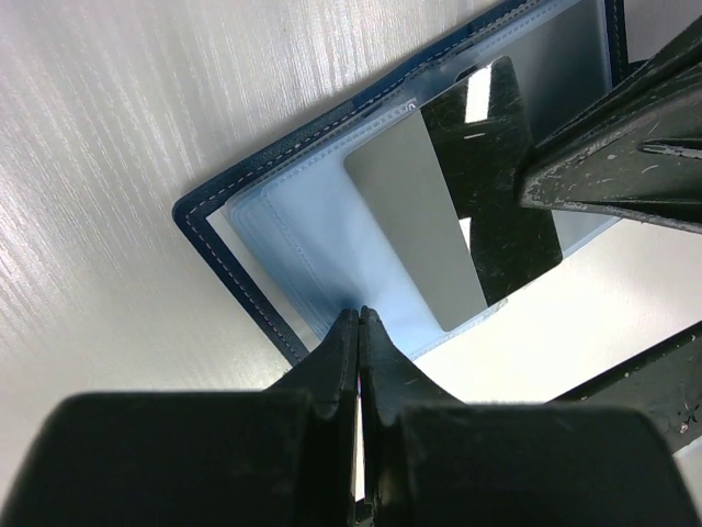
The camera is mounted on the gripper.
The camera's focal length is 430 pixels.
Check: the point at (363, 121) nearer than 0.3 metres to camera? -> Yes.
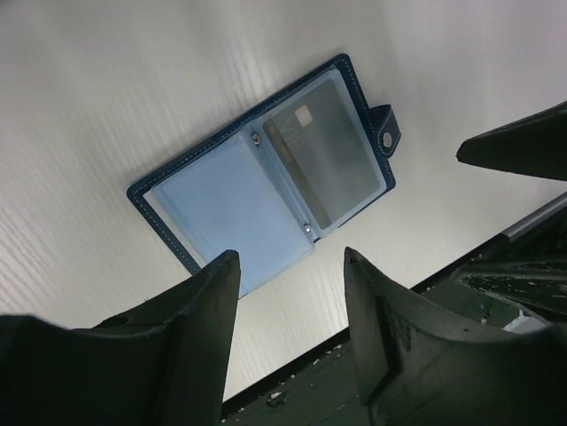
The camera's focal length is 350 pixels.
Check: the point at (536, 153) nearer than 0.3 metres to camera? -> Yes.
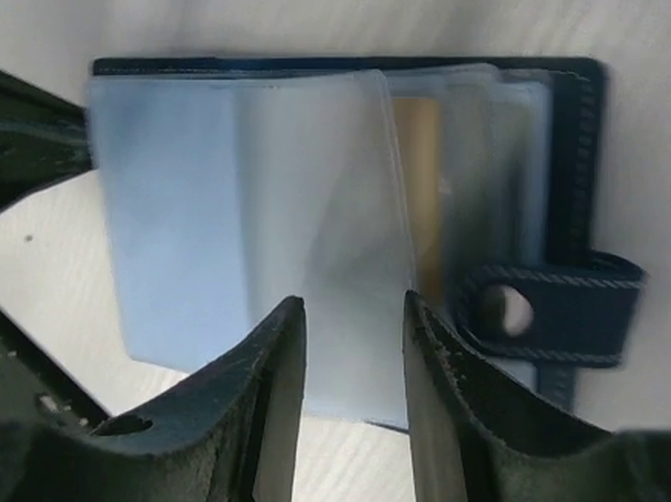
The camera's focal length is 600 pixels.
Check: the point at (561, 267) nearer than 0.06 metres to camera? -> No.
